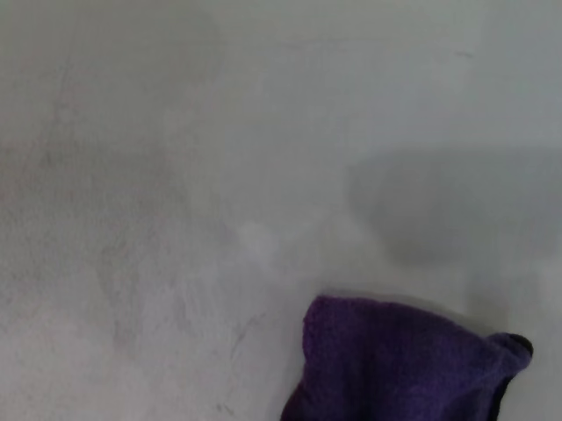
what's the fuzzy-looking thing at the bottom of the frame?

a piece of purple cloth

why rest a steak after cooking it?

Resting helps the meat hold on to its juices when you cut it.

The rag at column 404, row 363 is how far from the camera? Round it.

19 cm

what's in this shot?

A dark purple piece of cloth with a black edge lies on a scuffed grey surface.

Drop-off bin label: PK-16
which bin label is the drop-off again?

The drop-off bin label is PK-16.

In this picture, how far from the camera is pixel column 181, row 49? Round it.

23 cm

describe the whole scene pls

The view is mostly a plain grey surface with scuffs, faint scratches and soft shadows. A crumpled dark purple cloth comes in from the bottom edge, right of center, with a black edge on its right side. Nothing else is clearly visible on the surface.

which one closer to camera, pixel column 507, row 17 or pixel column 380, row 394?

pixel column 380, row 394

